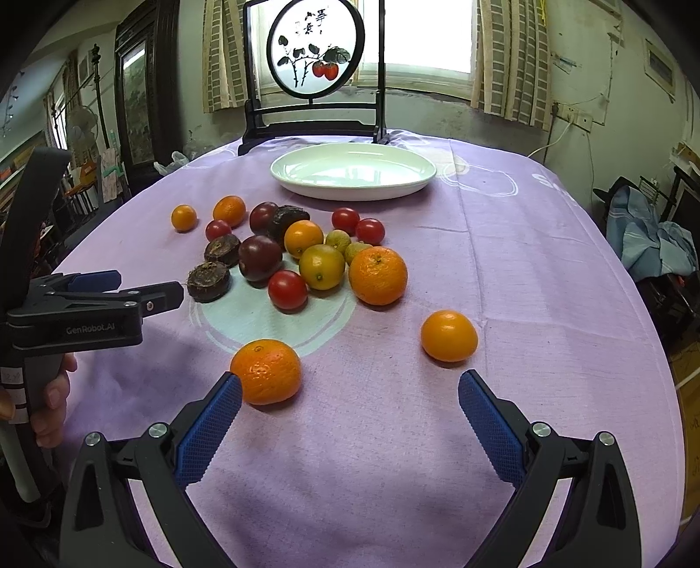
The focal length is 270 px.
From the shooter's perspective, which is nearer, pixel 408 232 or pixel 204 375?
pixel 204 375

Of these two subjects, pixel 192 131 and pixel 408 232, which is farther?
pixel 192 131

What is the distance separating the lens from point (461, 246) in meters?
0.27

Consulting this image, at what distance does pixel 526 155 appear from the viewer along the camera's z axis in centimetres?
88.4

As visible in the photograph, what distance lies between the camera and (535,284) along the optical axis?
22.2 centimetres

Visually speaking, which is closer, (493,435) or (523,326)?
(493,435)

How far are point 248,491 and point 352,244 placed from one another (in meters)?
0.20

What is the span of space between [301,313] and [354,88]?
119.8 centimetres

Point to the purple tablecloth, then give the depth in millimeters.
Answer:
(503, 271), 237 millimeters

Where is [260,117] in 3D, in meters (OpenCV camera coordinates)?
(-0.250, -0.494, 0.586)

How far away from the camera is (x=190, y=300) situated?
21.5cm

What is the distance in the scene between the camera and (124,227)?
333 millimetres

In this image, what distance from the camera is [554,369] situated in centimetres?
15.5

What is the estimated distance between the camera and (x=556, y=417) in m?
0.13

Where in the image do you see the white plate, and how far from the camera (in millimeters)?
(355, 188), 291 millimeters

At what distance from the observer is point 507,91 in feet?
2.04

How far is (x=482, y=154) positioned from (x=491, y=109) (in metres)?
0.41

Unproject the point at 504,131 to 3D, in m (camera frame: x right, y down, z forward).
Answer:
(0.660, -0.717, 0.861)

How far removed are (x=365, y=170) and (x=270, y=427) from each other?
41.1 cm
